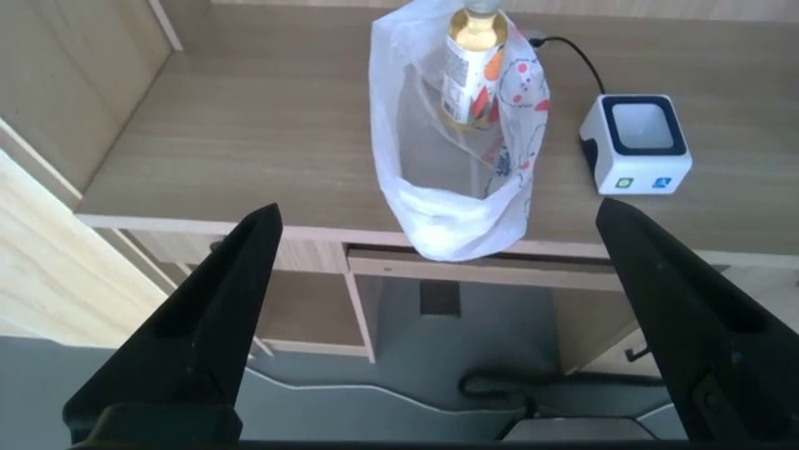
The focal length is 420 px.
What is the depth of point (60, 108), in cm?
47.9
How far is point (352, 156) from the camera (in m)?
0.542
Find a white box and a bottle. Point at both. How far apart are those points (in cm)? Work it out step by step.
White box: at (637, 151), depth: about 46.9 cm
Bottle: at (478, 24), depth: about 45.1 cm
Offset in the image plane: about 22.7 cm
Depth offset = 46.9 - 45.1 = 1.8 cm
Total distance = sqrt(offset in the image plane^2 + depth offset^2) = sqrt(22.7^2 + 1.8^2) = 22.8 cm
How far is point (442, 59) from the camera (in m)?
0.591
